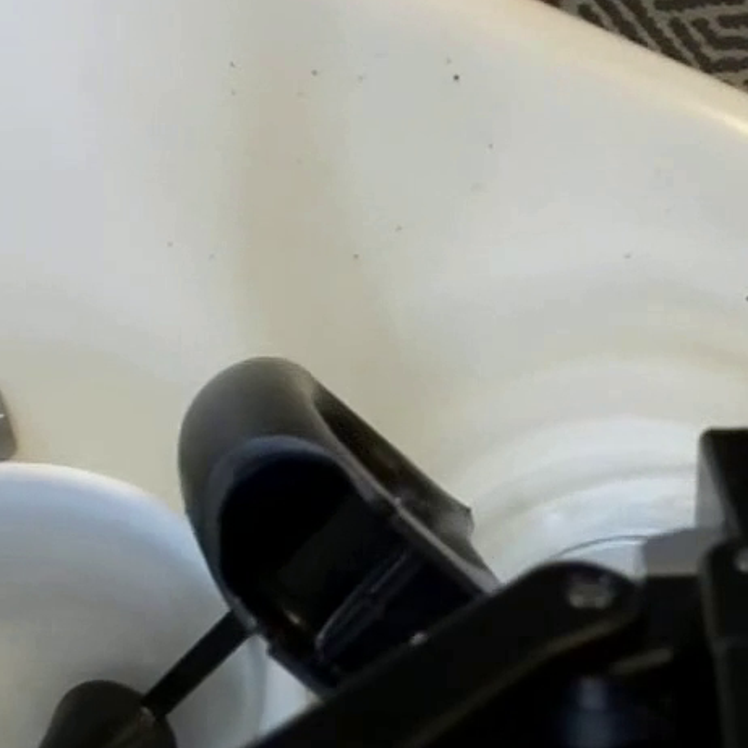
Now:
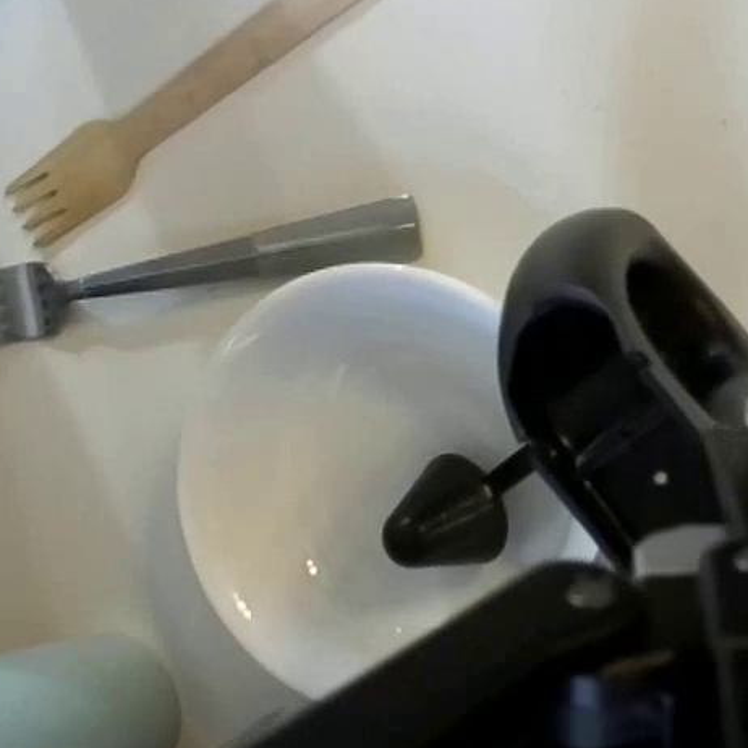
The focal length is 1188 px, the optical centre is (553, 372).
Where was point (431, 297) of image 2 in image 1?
[50, 495]
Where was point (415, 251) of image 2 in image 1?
[8, 448]
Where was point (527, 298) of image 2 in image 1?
[221, 460]
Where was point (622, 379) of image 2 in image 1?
[362, 531]
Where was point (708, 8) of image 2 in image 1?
[319, 142]
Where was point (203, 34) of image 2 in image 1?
out of view
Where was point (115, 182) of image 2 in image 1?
out of view
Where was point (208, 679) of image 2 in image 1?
out of view
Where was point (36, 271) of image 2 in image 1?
out of view
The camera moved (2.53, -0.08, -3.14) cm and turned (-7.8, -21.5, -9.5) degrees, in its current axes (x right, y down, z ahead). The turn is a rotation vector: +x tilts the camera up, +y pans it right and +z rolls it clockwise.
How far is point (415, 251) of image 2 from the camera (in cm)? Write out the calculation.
In image 1: (8, 448)
Lens distortion: small
Corrected for the turn = (8, 448) rotated by (7.8, 21.5, 9.5) degrees = (494, 237)
Shift in x = 494 − 415 = 79 px
Pixels from centre = 494 − 553 = -59 px
Depth = (focal length × move right − pixels from centre × move ahead) / shift = (1188 × 2.53 − (-59) × (-3.14)) / 79 = (3005.64 − 185.26) / 79 = 2820.38 / 79 = 35.7 cm
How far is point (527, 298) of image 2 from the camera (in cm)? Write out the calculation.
In image 1: (221, 460)
Lens distortion: small
Corrected for the turn = (221, 460) rotated by (7.8, 21.5, 9.5) degrees = (678, 279)
Shift in x = 678 − 527 = 151 px
Pixels from centre = 678 − 553 = 125 px
Depth = (focal length × move right − pixels from centre × move ahead) / shift = (1188 × 2.53 − 125 × (-3.14)) / 151 = (3005.64 − (-392.5)) / 151 = 3398.14 / 151 = 22.5 cm
